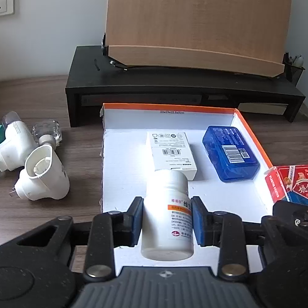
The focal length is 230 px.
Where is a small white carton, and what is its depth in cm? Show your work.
Pixel: (172, 152)
Edges: (146, 155), (192, 155)
Span in pixels = 192 - 146 = 46 px
True span ≈ 6.3 cm
Depth = focal length × true span / span in pixels = 230 × 6.3 / 46 = 31.5 cm
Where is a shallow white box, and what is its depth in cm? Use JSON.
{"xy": [125, 174], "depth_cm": 31.2}
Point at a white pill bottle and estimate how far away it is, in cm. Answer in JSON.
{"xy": [167, 214], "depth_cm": 13.0}
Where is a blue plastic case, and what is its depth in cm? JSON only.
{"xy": [230, 152], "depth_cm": 32.6}
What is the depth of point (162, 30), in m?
0.369
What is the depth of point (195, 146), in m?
0.371
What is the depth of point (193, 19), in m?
0.371
